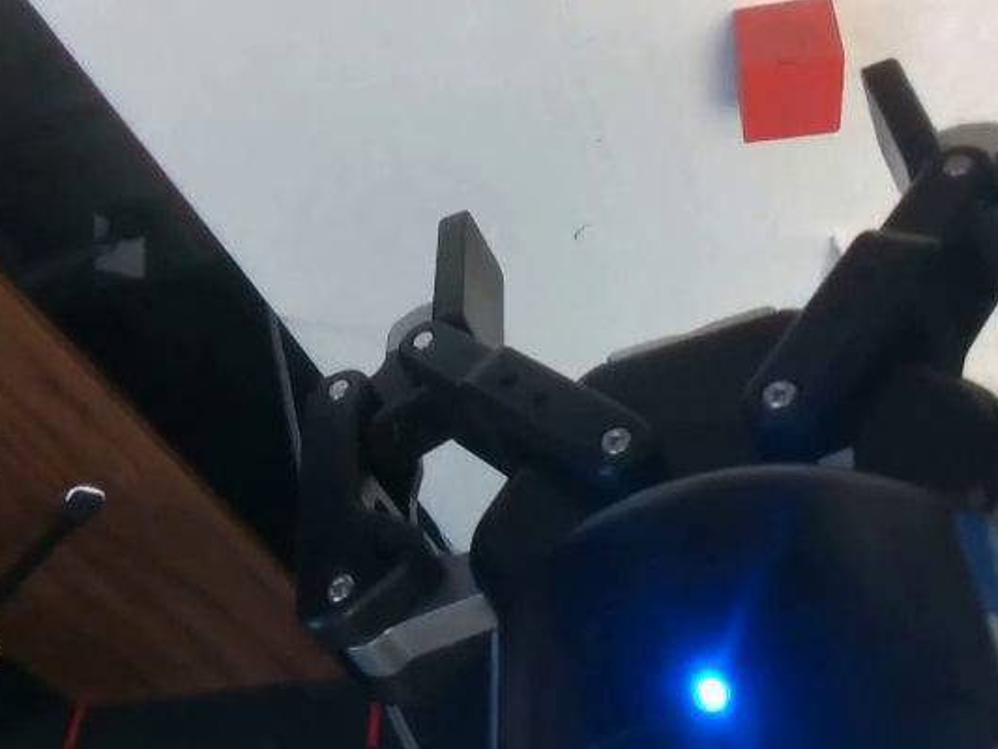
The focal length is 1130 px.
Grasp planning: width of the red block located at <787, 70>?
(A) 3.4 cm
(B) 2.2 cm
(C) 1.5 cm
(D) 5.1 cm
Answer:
(D) 5.1 cm
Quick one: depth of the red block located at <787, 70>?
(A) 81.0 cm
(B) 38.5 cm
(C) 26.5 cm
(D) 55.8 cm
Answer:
(D) 55.8 cm
